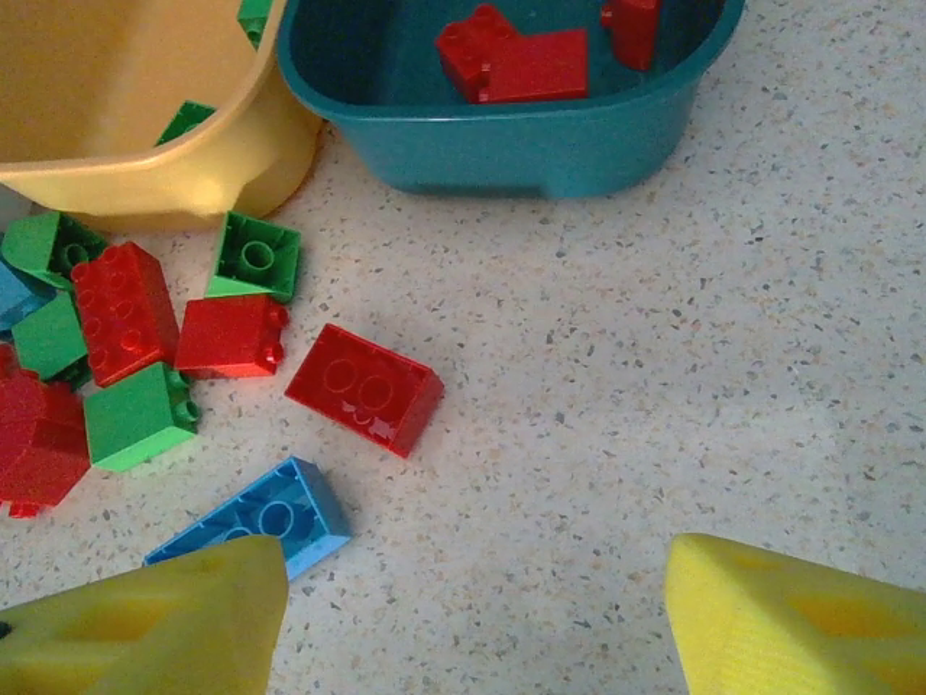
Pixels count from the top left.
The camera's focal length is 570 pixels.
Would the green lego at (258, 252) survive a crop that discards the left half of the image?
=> No
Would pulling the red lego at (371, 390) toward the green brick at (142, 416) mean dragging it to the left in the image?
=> Yes
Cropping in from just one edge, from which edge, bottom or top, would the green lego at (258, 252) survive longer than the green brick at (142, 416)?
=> Bottom
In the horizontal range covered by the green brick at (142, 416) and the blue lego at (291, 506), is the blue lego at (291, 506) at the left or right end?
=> Right
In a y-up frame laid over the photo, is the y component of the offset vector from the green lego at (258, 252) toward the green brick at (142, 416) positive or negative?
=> Negative
